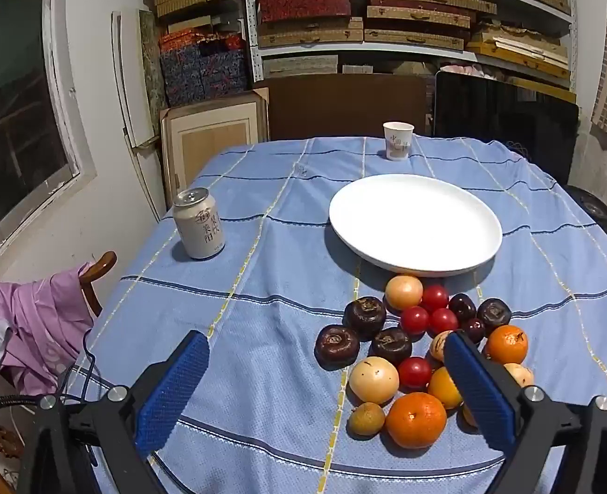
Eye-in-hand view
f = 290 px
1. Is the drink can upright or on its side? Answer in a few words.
Standing upright
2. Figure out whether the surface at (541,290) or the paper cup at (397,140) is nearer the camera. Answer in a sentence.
It's the surface at (541,290).
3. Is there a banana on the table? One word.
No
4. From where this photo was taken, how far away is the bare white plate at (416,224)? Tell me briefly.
Close to 41.2 cm.
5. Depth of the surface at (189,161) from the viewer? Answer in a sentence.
The camera is 149.3 cm from the surface at (189,161).
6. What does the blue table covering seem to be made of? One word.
Fabric
